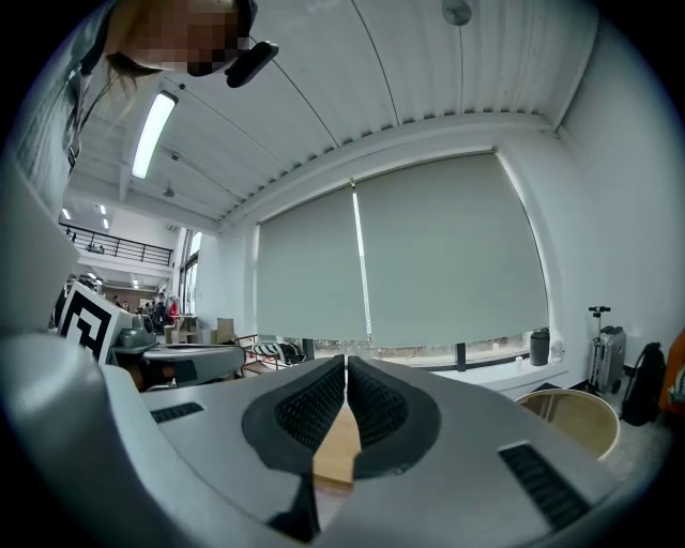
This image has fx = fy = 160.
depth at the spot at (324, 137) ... 1.65 m
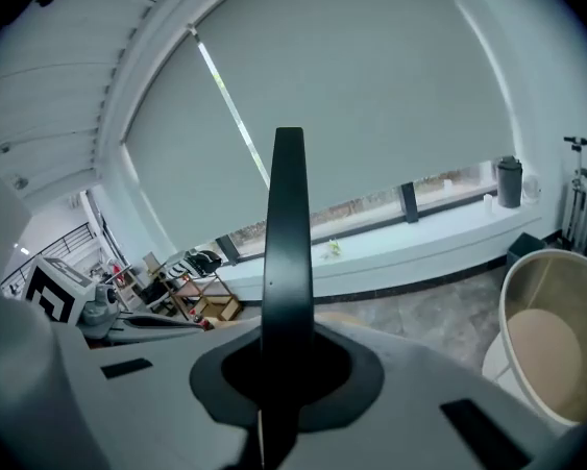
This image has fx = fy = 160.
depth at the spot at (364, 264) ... 0.99 m
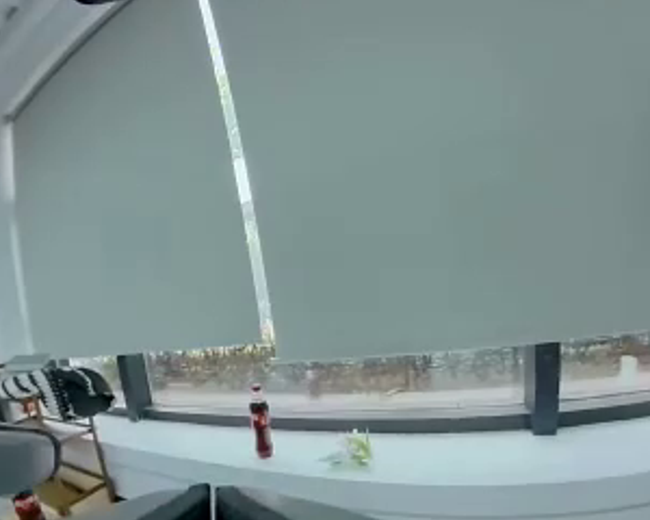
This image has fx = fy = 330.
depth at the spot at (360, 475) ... 0.87 m
